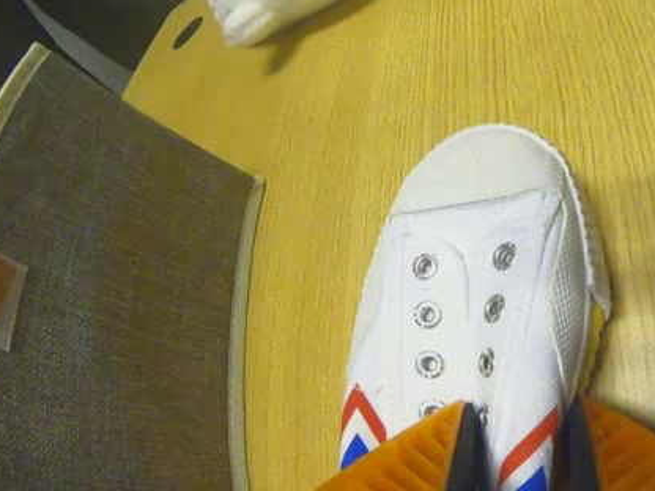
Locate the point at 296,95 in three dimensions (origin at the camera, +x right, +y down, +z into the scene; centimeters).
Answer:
(-2.7, -12.1, 36.2)

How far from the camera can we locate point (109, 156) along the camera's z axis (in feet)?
0.78

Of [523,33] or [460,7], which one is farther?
[460,7]

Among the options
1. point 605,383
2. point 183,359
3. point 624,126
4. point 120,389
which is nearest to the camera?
point 605,383

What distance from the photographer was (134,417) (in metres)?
0.22

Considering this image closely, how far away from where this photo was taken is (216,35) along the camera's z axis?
540 mm

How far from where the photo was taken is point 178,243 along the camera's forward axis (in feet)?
0.88

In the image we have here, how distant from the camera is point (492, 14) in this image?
0.26 metres

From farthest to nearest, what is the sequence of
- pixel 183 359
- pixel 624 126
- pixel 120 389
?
1. pixel 183 359
2. pixel 120 389
3. pixel 624 126

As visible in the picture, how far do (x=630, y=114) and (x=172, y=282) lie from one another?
23.7 cm

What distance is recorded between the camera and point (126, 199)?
0.24m

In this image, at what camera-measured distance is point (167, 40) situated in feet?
2.24

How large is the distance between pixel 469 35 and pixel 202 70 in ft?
1.13

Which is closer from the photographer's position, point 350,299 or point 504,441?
point 504,441

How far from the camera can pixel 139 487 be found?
21.0cm

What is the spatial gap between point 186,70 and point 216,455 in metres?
0.47

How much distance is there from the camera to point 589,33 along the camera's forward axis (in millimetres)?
209

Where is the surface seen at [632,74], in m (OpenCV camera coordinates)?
(0.130, -0.088, 0.187)

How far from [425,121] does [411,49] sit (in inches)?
2.73

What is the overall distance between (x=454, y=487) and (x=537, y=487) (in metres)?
0.03

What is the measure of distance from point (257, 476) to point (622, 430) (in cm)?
22.7

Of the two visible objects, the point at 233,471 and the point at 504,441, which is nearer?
the point at 504,441

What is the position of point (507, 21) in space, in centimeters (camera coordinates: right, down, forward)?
(9.2, -14.4, 24.9)
